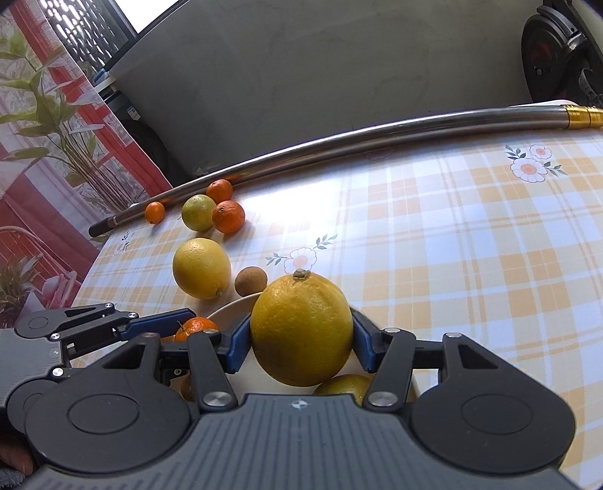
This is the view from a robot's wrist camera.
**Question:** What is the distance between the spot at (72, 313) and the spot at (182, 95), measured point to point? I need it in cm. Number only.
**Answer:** 149.8

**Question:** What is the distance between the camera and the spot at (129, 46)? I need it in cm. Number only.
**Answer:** 109.5

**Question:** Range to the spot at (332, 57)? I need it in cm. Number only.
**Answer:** 102.4

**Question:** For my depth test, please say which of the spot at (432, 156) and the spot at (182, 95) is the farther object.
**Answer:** spot at (182, 95)

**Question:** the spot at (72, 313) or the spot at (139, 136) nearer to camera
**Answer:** spot at (72, 313)

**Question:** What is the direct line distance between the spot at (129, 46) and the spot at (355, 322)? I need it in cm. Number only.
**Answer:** 185.5

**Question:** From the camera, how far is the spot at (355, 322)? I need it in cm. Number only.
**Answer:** 11.8

